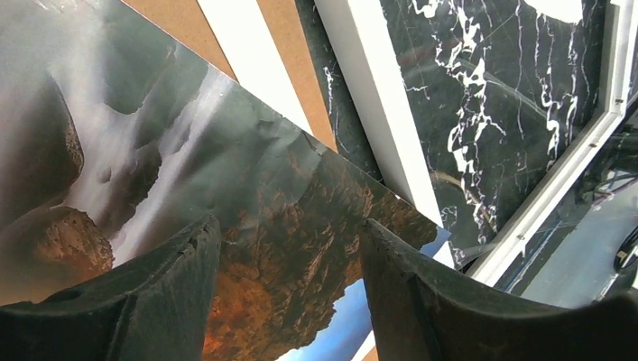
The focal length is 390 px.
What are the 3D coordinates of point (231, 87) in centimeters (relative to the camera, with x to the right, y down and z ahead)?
(-4.0, -4.3, 17.7)

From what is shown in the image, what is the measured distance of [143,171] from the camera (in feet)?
0.54

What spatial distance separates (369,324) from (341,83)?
0.20 metres

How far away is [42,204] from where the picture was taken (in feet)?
0.47

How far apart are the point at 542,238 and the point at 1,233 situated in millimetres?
573

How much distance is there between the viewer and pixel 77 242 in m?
0.16

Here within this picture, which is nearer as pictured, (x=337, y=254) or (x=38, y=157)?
(x=38, y=157)

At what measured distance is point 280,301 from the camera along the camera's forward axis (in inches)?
9.67

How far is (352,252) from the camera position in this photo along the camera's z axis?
0.27 metres

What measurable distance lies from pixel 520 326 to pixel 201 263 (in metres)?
0.10

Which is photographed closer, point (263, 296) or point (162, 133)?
point (162, 133)

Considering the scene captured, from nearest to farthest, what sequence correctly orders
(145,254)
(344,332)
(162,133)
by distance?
1. (145,254)
2. (162,133)
3. (344,332)

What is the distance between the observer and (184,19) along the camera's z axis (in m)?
0.15

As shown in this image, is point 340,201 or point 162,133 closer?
point 162,133

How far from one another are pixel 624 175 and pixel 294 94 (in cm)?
57.7

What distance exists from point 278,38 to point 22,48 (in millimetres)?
104

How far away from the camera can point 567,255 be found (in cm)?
63.3

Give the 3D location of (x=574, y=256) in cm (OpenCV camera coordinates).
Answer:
(41.6, 12.4, 65.9)

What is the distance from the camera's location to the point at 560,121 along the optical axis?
0.44m

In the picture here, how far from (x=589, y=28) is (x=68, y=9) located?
0.46m

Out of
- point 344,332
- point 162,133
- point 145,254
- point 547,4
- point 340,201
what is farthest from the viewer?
point 547,4

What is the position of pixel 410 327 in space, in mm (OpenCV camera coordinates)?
(20, 32, 88)

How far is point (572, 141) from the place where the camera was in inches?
19.00
